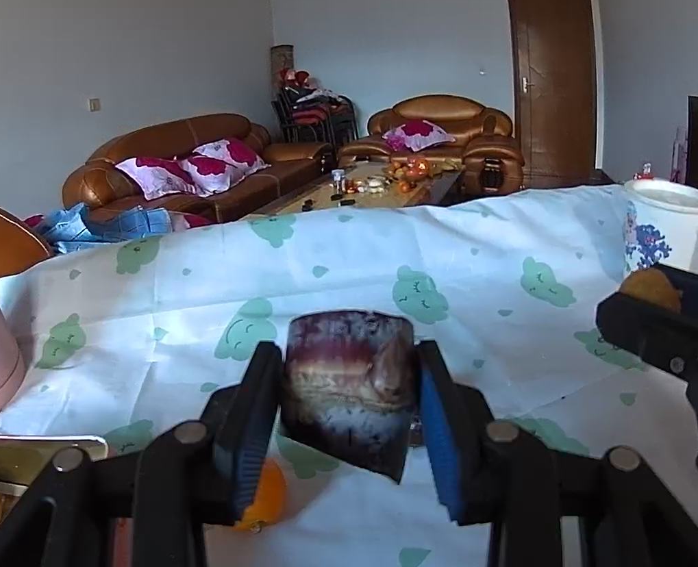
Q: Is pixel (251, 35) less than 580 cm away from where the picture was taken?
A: yes
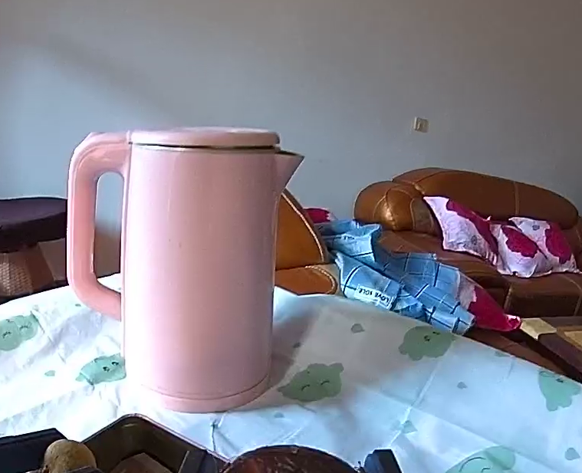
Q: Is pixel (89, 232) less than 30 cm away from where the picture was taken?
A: no
